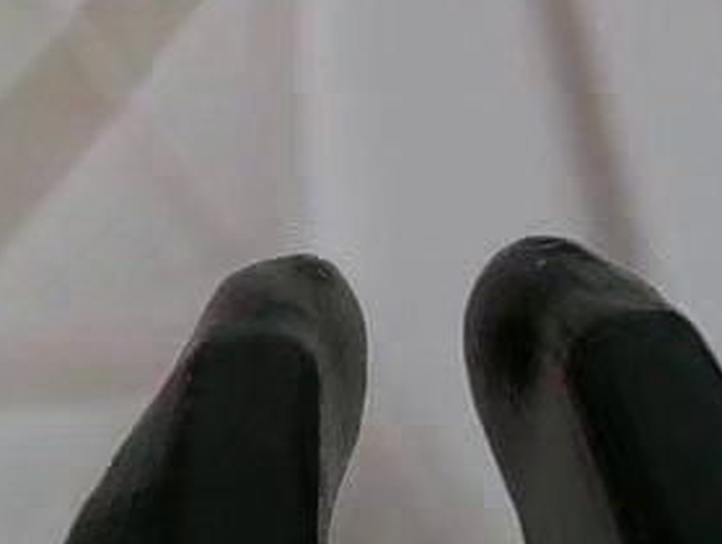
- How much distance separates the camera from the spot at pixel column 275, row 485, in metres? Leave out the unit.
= 0.065
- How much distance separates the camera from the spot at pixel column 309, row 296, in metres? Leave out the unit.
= 0.087
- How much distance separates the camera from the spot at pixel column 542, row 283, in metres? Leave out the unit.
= 0.089
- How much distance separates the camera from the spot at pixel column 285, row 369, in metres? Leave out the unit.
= 0.074
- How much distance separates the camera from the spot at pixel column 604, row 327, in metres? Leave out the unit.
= 0.078
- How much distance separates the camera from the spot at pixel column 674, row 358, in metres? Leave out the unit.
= 0.074
